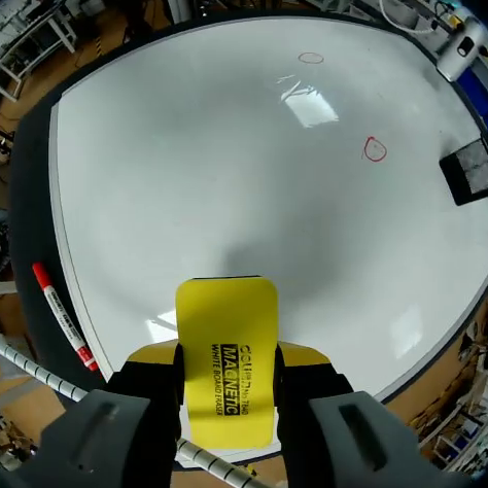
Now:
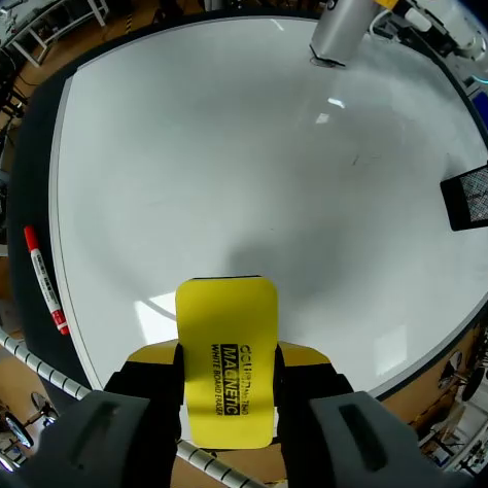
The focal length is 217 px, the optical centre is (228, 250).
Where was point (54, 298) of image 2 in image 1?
[76, 334]
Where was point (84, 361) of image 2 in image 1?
hidden
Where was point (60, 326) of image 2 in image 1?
[87, 363]
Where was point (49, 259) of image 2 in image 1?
[66, 294]
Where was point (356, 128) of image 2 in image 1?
[350, 119]
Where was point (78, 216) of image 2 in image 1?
[90, 245]
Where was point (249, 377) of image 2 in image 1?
moved
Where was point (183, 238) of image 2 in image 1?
[207, 252]
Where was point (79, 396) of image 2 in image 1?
hidden
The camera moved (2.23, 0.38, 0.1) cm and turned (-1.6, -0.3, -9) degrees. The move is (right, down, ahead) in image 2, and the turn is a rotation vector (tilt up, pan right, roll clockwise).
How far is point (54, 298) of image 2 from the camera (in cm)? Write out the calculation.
Same point in image 1: (76, 334)
Lens distortion: too large to triangulate
Estimated depth ≈ 18.6 cm
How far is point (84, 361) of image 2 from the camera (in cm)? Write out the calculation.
Same point in image 1: hidden, so can't triangulate
Estimated depth ≈ 18.3 cm
